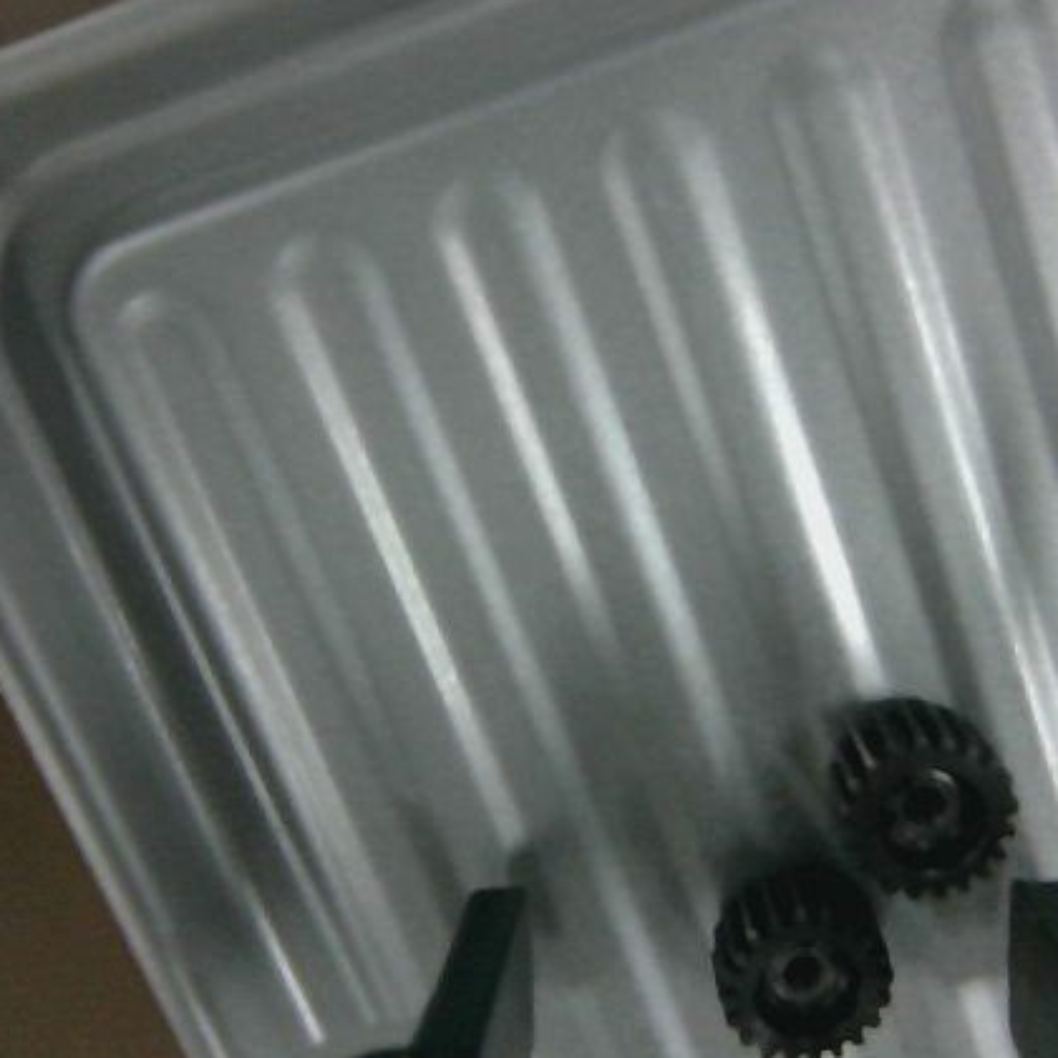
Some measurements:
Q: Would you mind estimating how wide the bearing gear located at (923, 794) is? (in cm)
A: 2.1 cm.
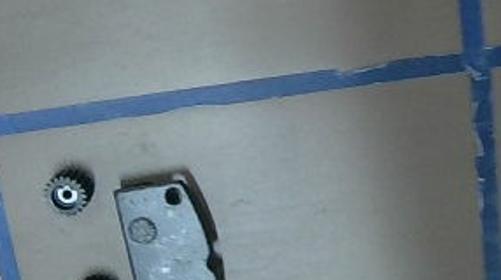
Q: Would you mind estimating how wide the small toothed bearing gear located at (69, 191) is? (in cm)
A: 2.4 cm.
